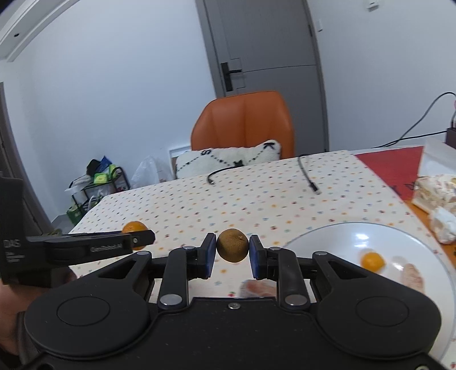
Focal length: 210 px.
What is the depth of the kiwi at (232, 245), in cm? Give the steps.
True size ~ 2.1 cm
Edges: (232, 228), (232, 262)
Apparent size = 262 - 228 = 34 px
Depth = focal length * true size / apparent size = 210 * 2.1 / 34 = 13.0 cm
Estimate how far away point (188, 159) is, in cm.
90.5
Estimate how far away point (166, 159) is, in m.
1.76
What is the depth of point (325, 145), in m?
1.74
